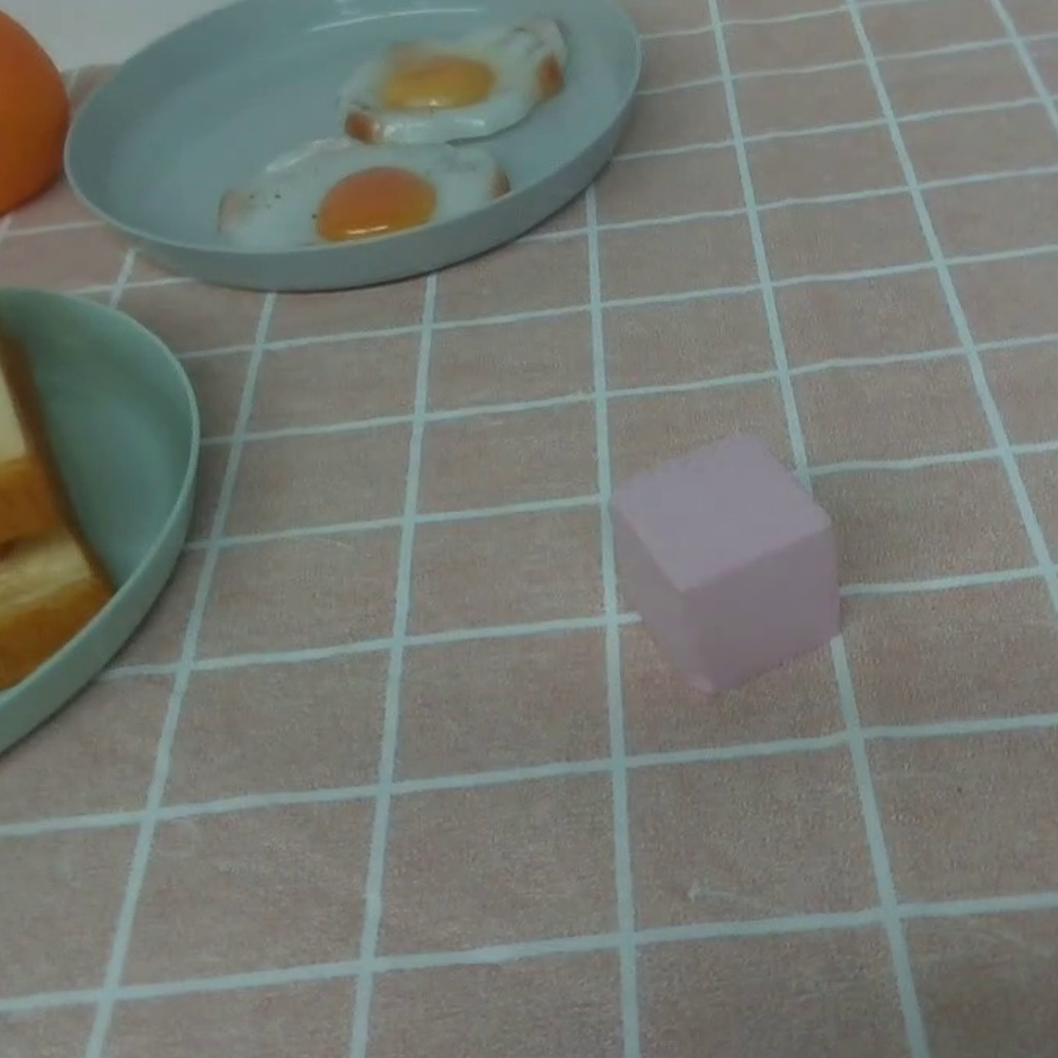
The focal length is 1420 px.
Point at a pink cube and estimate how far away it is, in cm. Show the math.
Pixel: (729, 558)
Opposite edges: (680, 457), (778, 664)
Size in the image = √((778 - 680)² + (664 - 457)²) = 229 px
Physical size ≈ 4.7 cm
Distance from the camera = focal length × physical size / size in the image = 1420 × 4.7 / 229 = 29.1 cm
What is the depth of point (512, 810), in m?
0.279
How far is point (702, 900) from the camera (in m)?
0.260
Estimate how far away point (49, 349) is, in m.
0.393
